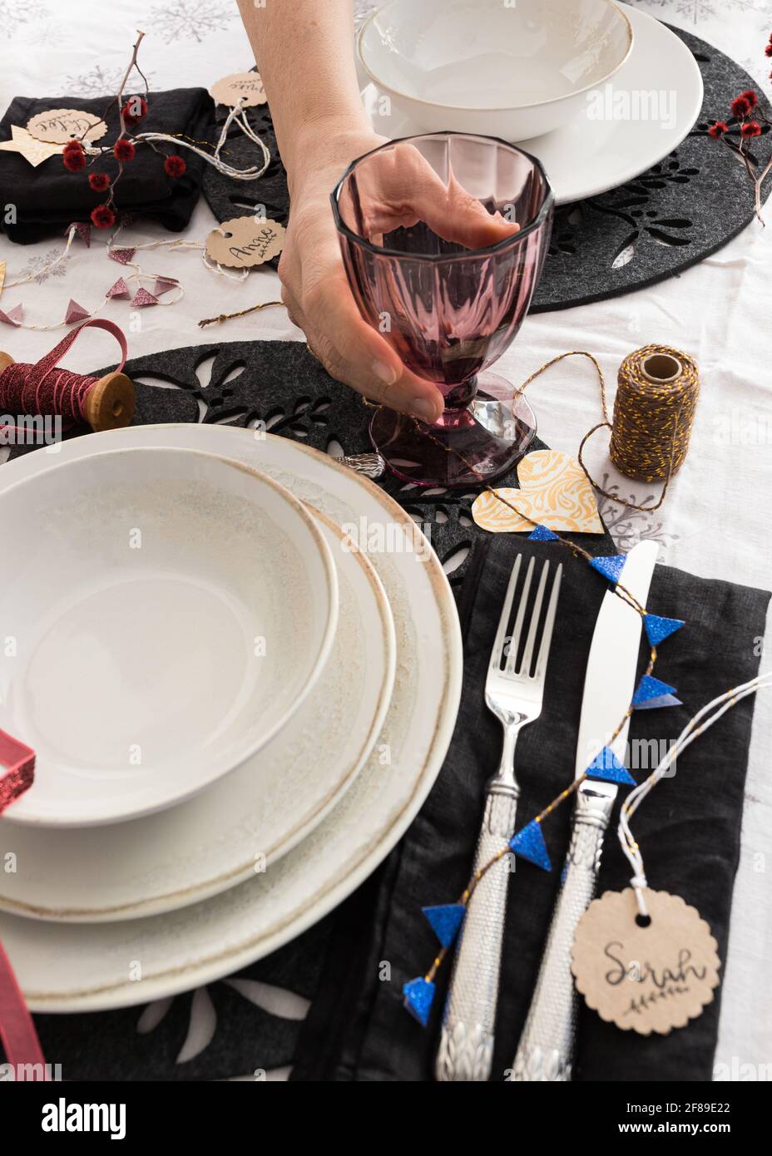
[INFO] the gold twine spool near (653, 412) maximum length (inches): 2.2
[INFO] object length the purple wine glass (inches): 5.6
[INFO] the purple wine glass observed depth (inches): 20.0
